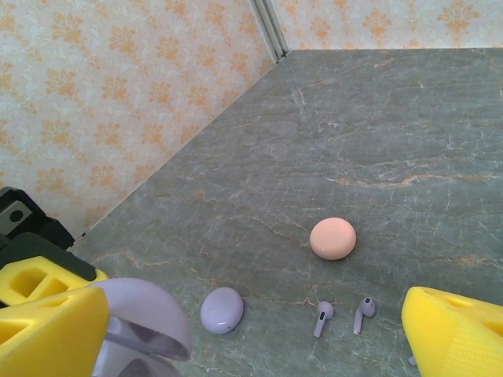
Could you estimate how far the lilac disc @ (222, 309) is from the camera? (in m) 0.326 metres.
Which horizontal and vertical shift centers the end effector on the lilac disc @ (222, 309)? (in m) Left by 0.034 metres, down by 0.189 metres.
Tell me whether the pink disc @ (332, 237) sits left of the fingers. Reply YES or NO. NO.
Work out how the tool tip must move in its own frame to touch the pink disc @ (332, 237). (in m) Right by 0.083 metres, down by 0.120 metres, forward by 0.201 metres.
